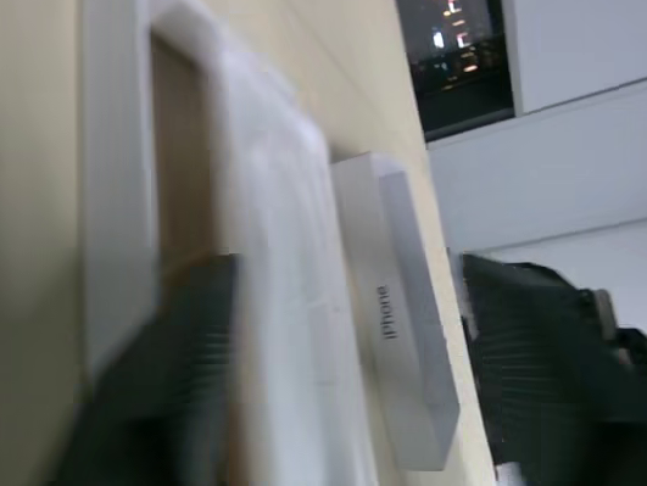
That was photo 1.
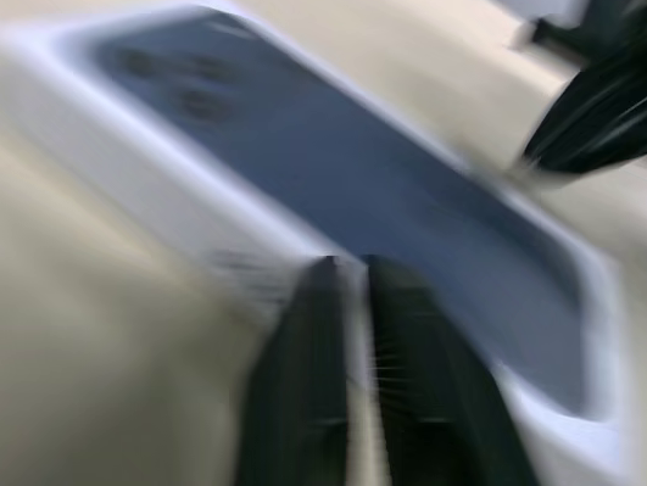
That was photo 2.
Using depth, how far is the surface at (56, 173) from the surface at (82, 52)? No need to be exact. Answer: Looks like 3 centimetres.
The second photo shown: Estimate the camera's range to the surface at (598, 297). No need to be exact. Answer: 16 centimetres or so.
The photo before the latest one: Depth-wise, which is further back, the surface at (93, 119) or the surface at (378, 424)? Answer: The surface at (378, 424) is further.
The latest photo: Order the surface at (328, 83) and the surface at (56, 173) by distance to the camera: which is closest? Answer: The surface at (56, 173) is nearer.
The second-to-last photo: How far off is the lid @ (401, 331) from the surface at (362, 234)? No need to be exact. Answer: It comes to 6 centimetres.
